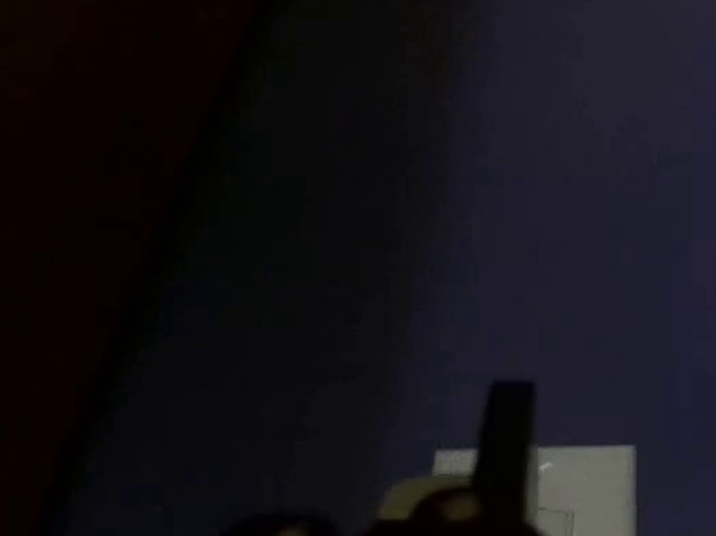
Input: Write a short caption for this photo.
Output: A dim view of a dark bluish surface, with a dark gripper finger in front of a pale rectangular object.
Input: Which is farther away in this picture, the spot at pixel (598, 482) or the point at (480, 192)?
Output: The point at (480, 192).
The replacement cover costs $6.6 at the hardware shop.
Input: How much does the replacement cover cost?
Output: $6.6
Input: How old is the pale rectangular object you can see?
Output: I can't tell its age from a photo.
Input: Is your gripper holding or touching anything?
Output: I don't see anything clearly held, but it's too dark to tell whether the gripper is touching the pale rectangular object behind it.
